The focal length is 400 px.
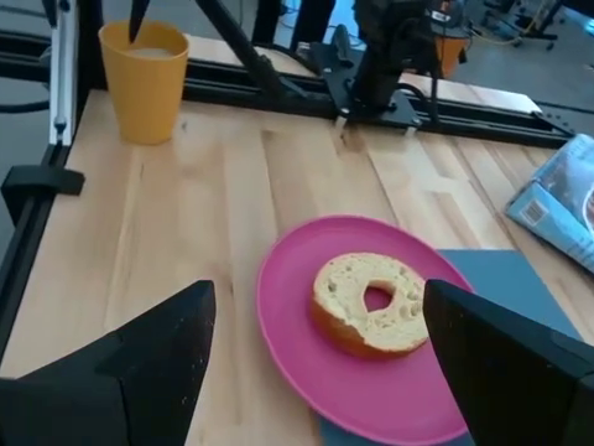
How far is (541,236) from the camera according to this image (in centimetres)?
47.3

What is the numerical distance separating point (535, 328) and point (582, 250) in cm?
45.3

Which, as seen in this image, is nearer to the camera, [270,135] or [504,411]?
[504,411]

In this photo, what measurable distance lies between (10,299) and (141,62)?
0.214m

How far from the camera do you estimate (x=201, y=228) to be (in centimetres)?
35.9

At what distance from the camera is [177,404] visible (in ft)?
0.257

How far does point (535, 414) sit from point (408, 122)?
0.524m

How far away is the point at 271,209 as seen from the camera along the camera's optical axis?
0.399m

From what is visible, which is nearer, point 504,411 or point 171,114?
point 504,411

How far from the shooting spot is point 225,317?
30.6cm

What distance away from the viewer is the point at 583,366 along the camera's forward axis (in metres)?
0.062

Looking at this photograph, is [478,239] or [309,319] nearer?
[309,319]

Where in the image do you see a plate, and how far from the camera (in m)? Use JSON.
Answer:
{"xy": [302, 347], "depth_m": 0.291}

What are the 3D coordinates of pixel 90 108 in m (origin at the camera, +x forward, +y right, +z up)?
(0.435, -0.227, 0.126)

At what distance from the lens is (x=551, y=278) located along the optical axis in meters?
0.440

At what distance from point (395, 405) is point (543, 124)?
614 mm

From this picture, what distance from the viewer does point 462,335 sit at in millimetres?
88

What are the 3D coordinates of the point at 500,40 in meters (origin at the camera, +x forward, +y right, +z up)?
(3.953, 1.979, 1.777)
